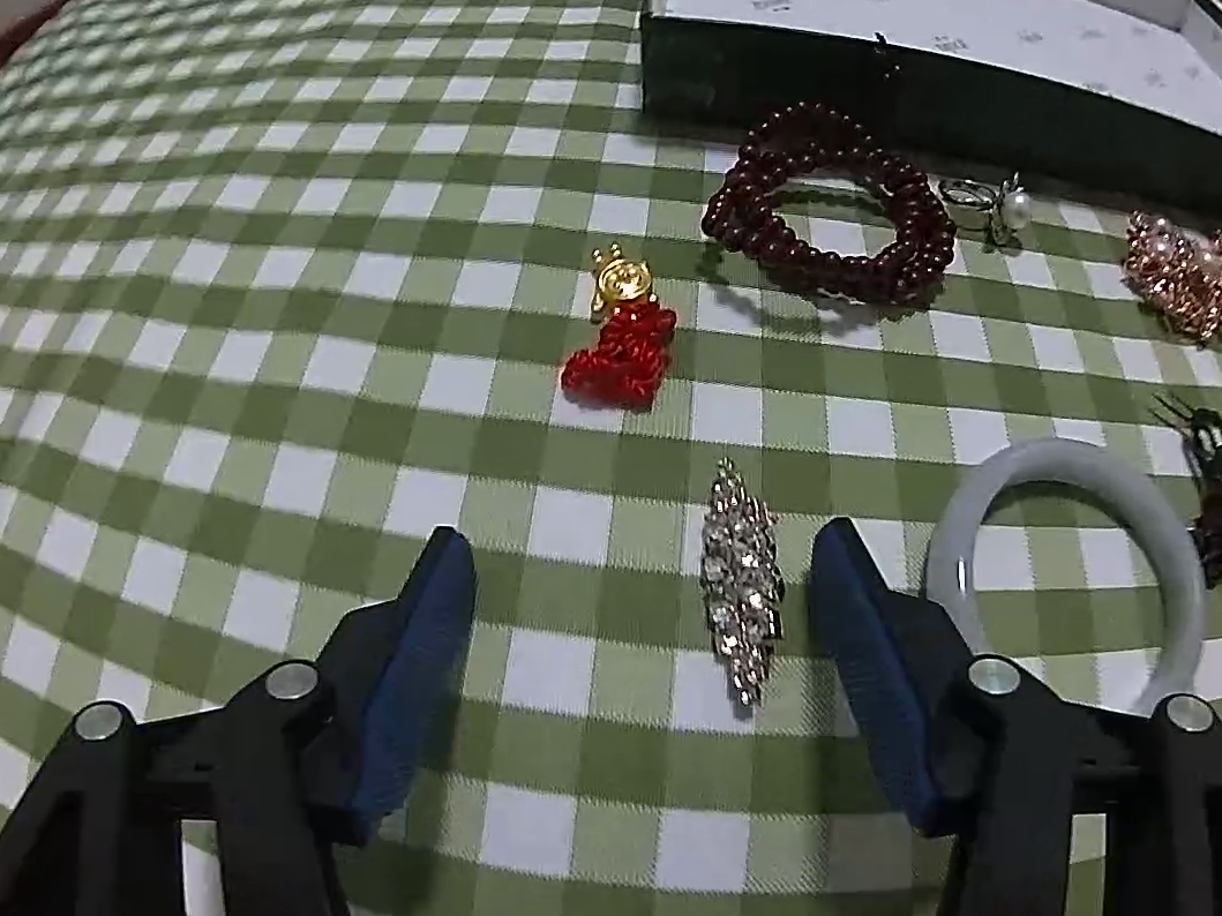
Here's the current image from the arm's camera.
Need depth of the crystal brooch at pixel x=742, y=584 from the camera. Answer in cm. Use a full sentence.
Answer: The camera is separated from the crystal brooch at pixel x=742, y=584 by 12.3 cm.
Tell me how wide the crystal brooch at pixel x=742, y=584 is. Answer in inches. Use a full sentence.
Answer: In reality, the crystal brooch at pixel x=742, y=584 is 0.6 in wide.
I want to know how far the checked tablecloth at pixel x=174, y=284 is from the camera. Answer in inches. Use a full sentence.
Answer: The checked tablecloth at pixel x=174, y=284 is at a depth of 6.5 in.
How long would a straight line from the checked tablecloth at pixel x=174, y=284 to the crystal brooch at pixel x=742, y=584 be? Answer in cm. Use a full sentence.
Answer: From the checked tablecloth at pixel x=174, y=284 to the crystal brooch at pixel x=742, y=584 it is 16.5 cm.
